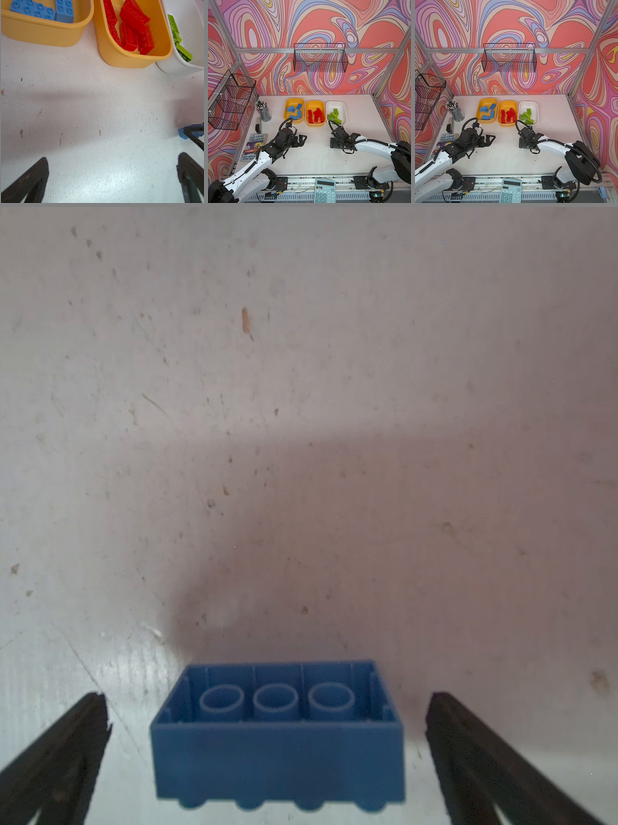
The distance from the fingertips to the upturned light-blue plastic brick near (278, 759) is 1.1 centimeters.
